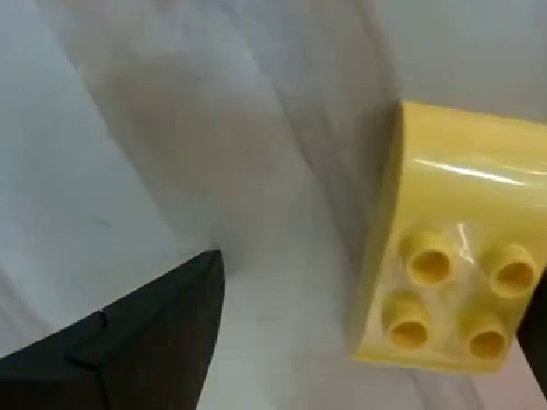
Query: Which has the larger distance to the camera, the spot at pixel [274, 196] or the spot at pixel [300, 365]?
Result: The spot at pixel [300, 365].
Query: Measure how far the spot at pixel [95, 39] and the spot at pixel [67, 17] are from each other. [centimeters]
Result: 0.6cm.
Query: distance from camera to the spot at pixel [67, 17]? [centimeters]
Result: 9.1cm.
Query: Depth estimate for the spot at pixel [263, 76], please. [centimeters]
Result: 9.1cm.
Query: distance camera the spot at pixel [470, 365]
[centimeters]
Result: 9.1cm.
Query: How far away from the viewer does the spot at pixel [328, 210] sit? [centimeters]
Result: 10.1cm.
Query: The spot at pixel [95, 39] — depth? [centimeters]
Result: 9.2cm.
Query: Taking depth into account, what's the distance between the spot at pixel [274, 196] and the spot at pixel [470, 365]? [centimeters]
Result: 5.5cm.
